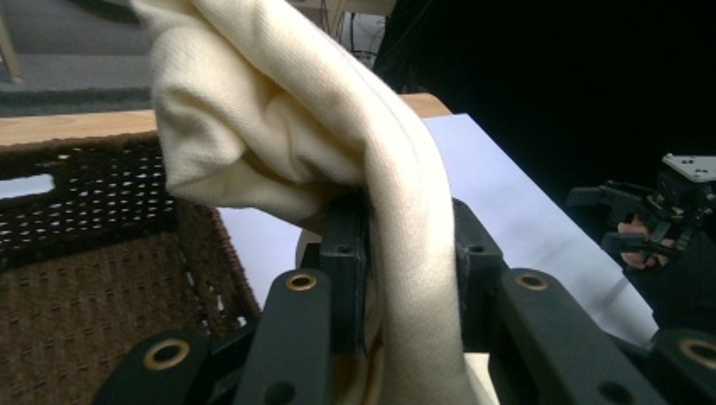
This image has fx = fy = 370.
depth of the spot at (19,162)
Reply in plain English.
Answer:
The depth of the spot at (19,162) is 24 cm.
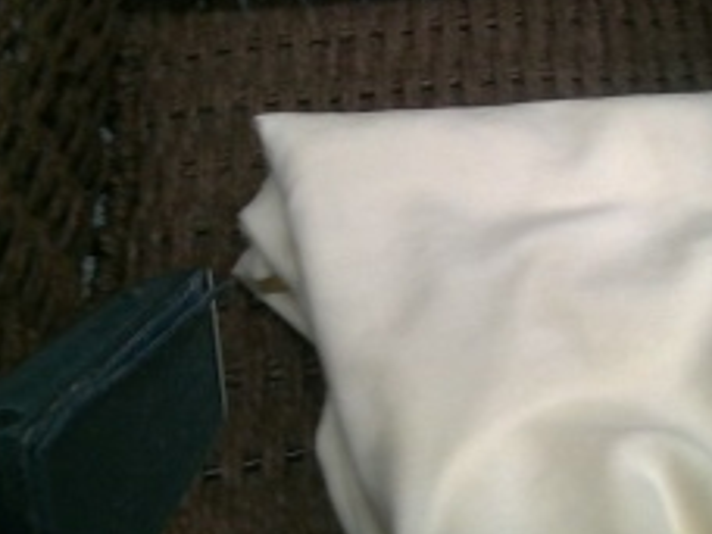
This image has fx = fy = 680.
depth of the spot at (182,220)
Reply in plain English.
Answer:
The depth of the spot at (182,220) is 24 cm.
